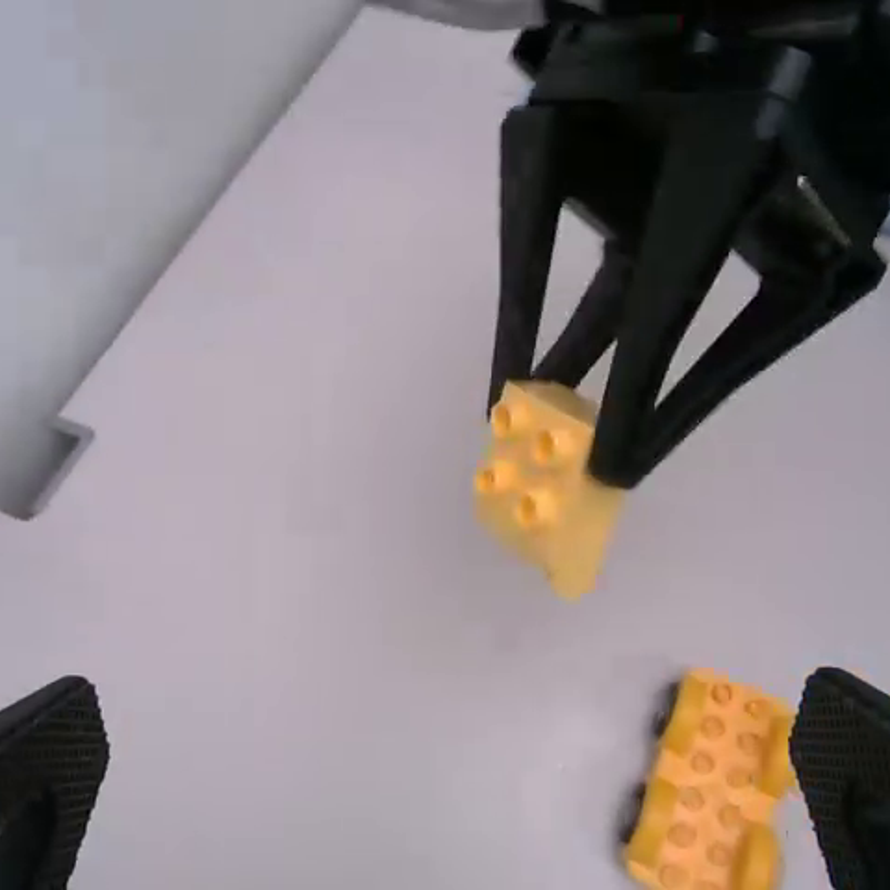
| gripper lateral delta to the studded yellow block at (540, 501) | Right: 2 cm. |
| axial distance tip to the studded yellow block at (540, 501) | 8 cm. |
